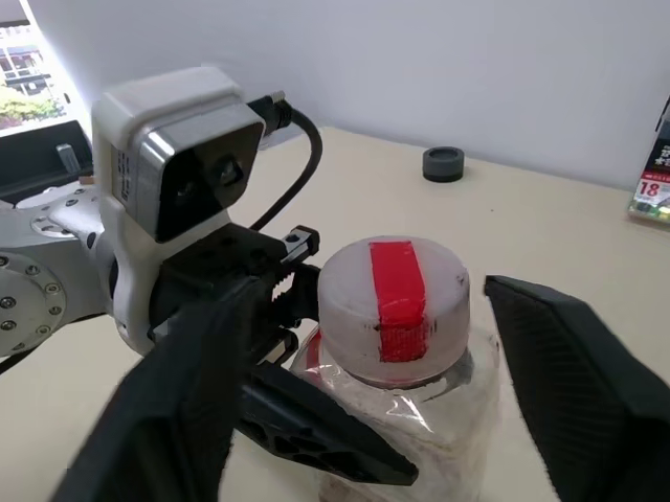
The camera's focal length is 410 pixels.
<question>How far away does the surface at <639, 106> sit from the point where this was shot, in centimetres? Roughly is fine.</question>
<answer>50</answer>
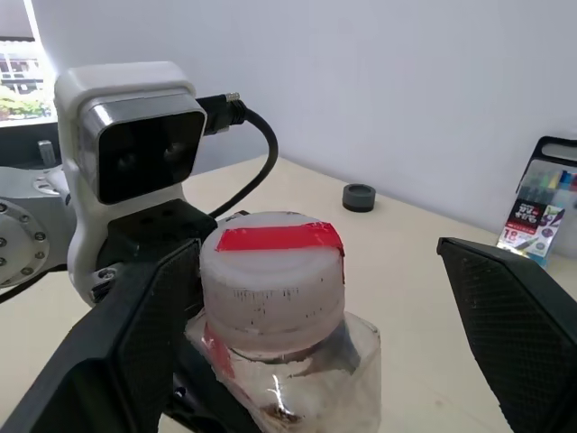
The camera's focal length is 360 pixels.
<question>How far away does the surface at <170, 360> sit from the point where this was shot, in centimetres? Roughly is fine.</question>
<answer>8</answer>
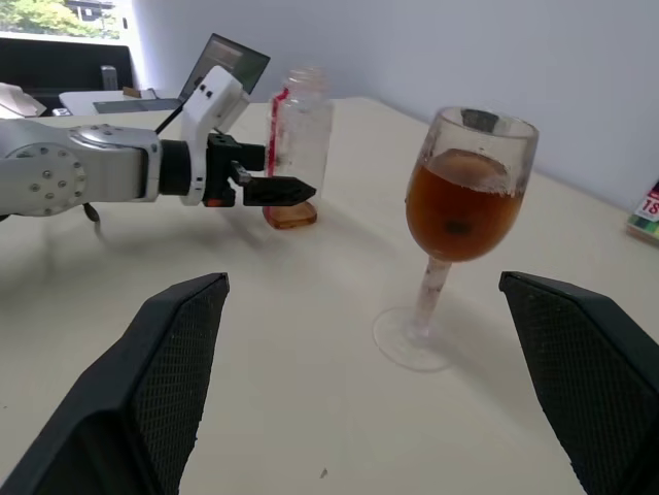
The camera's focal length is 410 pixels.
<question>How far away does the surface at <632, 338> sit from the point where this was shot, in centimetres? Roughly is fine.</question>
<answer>7</answer>
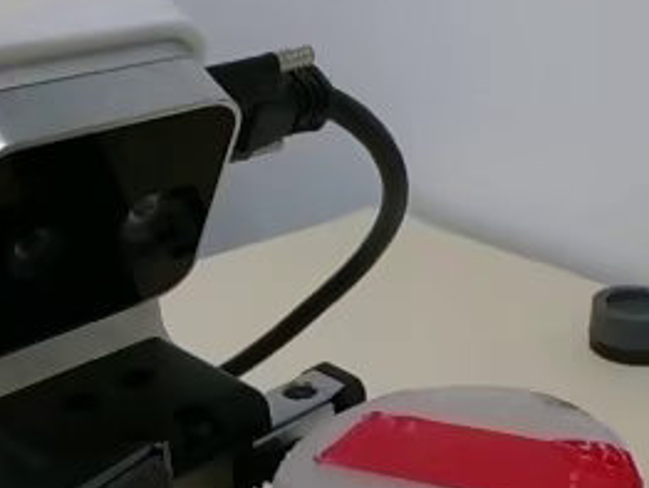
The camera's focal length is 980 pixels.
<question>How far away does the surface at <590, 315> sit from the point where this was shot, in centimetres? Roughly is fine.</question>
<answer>66</answer>
